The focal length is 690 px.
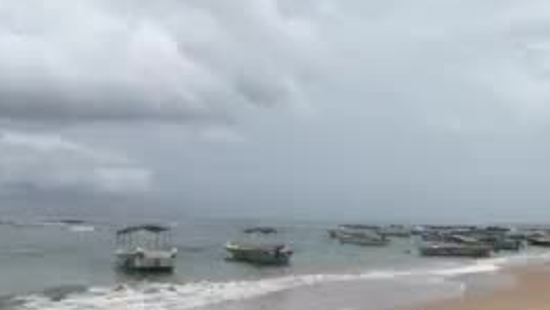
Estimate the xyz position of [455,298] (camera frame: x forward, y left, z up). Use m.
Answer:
(23.54, -6.39, -5.11)

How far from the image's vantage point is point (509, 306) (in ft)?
64.5

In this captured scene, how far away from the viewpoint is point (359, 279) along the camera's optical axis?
1321 inches

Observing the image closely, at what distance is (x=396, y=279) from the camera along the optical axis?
32.9 meters

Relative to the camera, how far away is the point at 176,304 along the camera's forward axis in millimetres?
22791

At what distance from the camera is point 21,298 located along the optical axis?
25.8m

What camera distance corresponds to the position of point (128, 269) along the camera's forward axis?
40.7 meters

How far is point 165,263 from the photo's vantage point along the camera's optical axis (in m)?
40.4

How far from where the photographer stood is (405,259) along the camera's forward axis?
55.9m

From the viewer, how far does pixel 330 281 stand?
32128 mm
